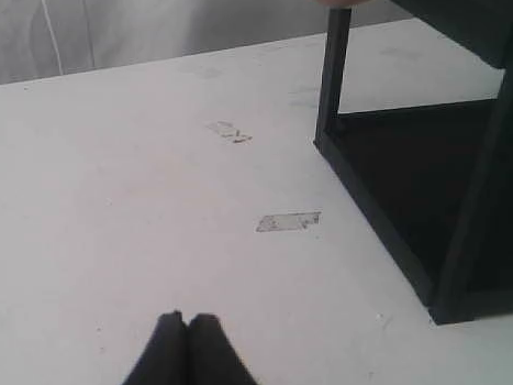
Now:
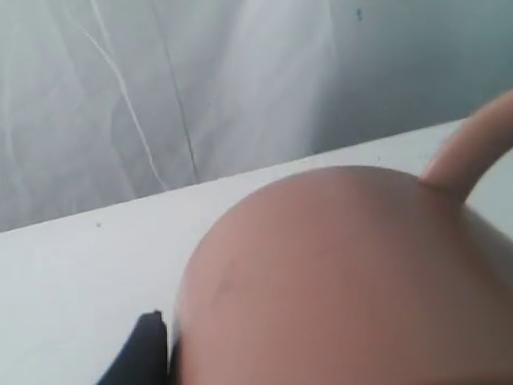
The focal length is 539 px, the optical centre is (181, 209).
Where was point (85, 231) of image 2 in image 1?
[12, 92]
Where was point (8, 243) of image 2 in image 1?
out of view
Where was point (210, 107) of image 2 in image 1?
[110, 23]
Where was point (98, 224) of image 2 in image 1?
[23, 88]
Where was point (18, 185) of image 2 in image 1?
out of view
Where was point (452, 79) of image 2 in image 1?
[279, 24]
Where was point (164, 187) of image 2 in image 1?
hidden
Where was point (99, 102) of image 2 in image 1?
[22, 7]
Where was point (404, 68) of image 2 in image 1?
[248, 11]
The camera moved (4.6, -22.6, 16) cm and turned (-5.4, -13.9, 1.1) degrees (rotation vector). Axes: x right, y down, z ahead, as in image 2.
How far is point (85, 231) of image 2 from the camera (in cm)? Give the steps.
In image 1: (12, 92)
Lens distortion: small
With the camera's turn undone = (12, 92) rotated by (5.4, 13.9, -1.1) degrees = (143, 46)
Disparity in y = 46 - 231 = -185 px
Pixels from centre = 46 - 209 = -163 px
Depth = (focal length * move down - pixels from centre * move ahead) / disparity = (539 * (-22.6) - (-163) * 16) / (-185) = (-12181.4 - (-2608)) / (-185) = -9573.4 / (-185) = 51.7 cm
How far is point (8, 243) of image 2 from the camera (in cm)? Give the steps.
In image 1: out of view, so can't triangulate
Estimated depth ≈ 53.4 cm
